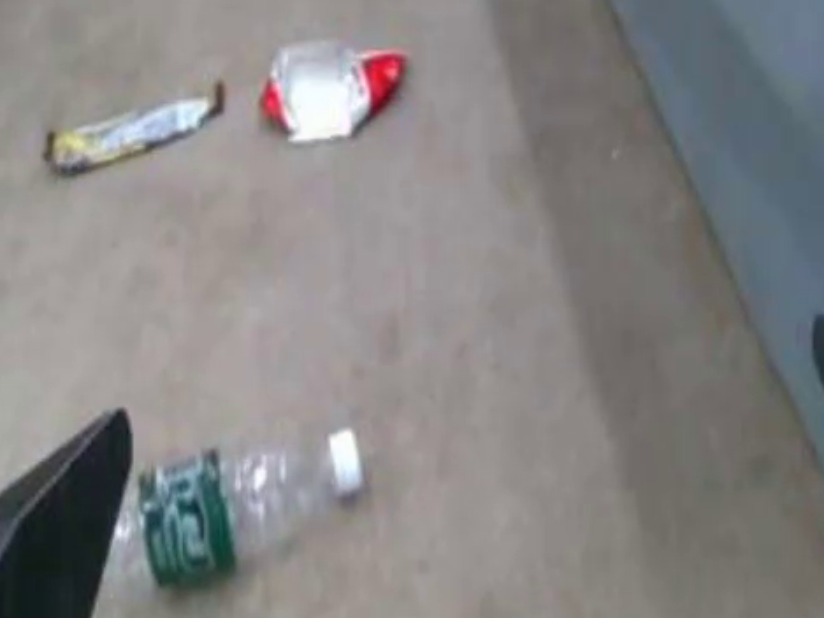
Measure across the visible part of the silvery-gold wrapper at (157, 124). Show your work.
Physical size: about 20.0 cm
Opposite edges: (47, 158), (223, 105)
Size in the image = sqrt((223 - 47)^2 + (158 - 105)^2) = 184 px
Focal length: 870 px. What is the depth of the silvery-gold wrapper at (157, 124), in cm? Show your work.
Distance from the camera = focal length * physical size / size in the image = 870 * 20.0 / 184 = 94.6 cm
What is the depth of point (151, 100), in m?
1.018
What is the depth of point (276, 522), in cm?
58.7
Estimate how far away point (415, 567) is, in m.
0.561
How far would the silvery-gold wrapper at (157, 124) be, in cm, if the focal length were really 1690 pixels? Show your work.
Distance from the camera = focal length * physical size / size in the image = 1690 * 20.0 / 184 = 183.7 cm
